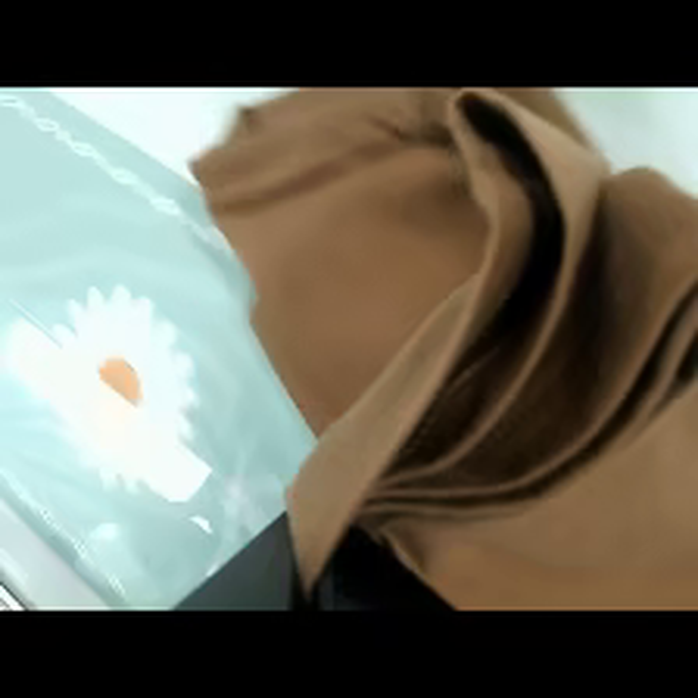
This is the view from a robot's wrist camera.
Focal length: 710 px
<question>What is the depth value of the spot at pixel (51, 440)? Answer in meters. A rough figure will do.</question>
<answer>0.50 m.</answer>
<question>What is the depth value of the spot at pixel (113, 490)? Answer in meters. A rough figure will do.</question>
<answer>0.48 m.</answer>
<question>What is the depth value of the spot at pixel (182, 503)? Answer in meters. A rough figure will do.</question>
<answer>0.46 m.</answer>
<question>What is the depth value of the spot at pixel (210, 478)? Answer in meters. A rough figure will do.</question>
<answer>0.45 m.</answer>
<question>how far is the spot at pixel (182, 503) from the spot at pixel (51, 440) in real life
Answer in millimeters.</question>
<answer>113 mm.</answer>
